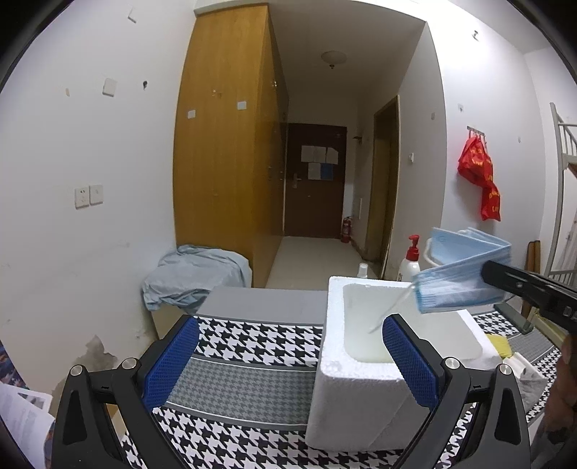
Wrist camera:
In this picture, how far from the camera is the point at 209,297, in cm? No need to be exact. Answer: ~53 cm
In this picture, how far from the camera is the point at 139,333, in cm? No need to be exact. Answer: ~101 cm
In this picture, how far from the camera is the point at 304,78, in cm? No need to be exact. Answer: ~249 cm
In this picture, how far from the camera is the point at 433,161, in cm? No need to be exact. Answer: ~127 cm
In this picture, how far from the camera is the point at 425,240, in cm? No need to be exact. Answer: ~145 cm
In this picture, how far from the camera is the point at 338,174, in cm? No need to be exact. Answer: ~364 cm
